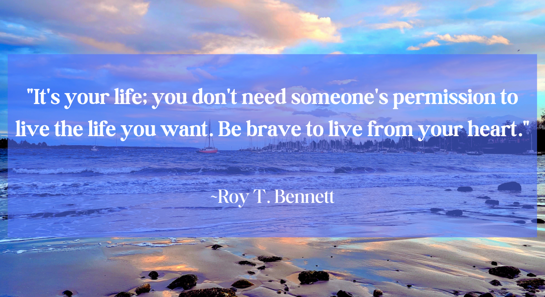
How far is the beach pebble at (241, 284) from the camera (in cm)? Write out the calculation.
Opposite edges: (231, 285), (253, 283)
Physical size ≈ 30.9 cm
Size in pixels = √((253 - 231)² + (285 - 283)²) = 22 px
Focal length ≈ 310 px
Depth = focal length × physical size / size in pixels = 310 × 30.9 / 22 = 435.4 cm
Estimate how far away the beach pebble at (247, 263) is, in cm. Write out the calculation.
Opposite edges: (236, 262), (256, 264)
Physical size ≈ 33.5 cm
Size in pixels = √((256 - 236)² + (264 - 262)²) = 20 px
Depth = focal length × physical size / size in pixels = 310 × 33.5 / 20 = 519.2 cm
